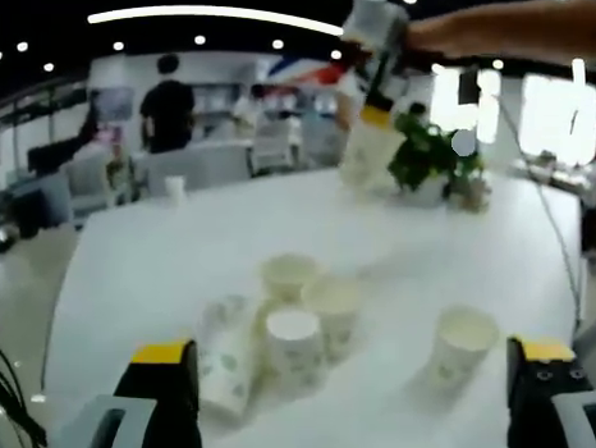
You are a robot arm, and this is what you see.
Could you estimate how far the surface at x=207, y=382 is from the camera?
220 millimeters

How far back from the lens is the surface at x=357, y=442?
193 millimeters

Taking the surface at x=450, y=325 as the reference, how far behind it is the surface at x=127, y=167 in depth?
2078 millimeters

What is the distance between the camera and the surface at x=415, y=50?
267 millimeters

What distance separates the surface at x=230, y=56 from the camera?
4492 millimeters

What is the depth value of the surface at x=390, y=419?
212 millimeters

